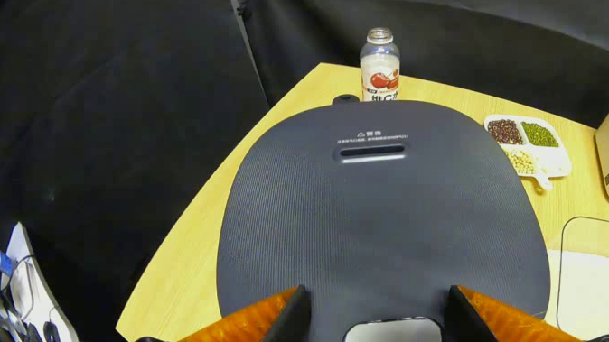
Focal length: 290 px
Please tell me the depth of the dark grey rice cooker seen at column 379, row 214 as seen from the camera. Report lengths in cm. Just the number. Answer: 17.2
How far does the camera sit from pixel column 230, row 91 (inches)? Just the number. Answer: 33.4
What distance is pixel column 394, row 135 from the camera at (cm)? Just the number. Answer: 20.6
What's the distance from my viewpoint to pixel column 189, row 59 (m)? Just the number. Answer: 0.689
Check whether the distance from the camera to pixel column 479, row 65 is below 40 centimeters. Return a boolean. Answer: False
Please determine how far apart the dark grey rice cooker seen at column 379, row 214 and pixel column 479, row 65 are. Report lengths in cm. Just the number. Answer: 55.4
